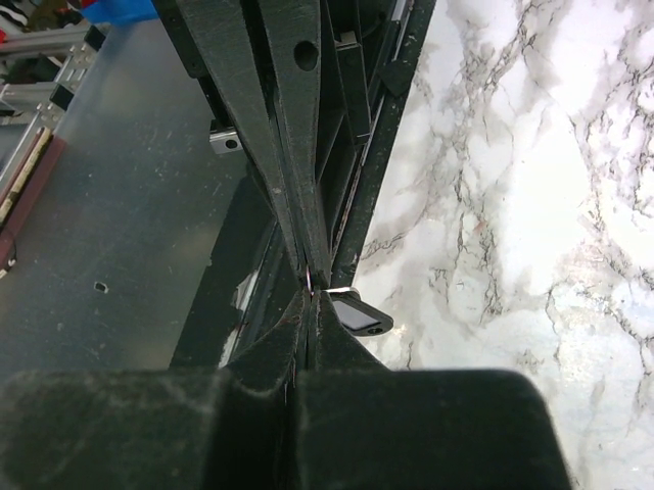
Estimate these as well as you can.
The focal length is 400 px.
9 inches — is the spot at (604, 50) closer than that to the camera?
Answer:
nope
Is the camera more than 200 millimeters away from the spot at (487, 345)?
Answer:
yep
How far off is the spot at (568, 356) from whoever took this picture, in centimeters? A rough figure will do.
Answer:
approx. 26 centimeters
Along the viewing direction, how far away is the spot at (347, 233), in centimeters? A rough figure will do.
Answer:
approx. 36 centimeters
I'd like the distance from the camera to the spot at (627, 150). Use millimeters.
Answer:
approx. 296 millimeters
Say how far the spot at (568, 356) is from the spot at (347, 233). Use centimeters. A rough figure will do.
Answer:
approx. 19 centimeters
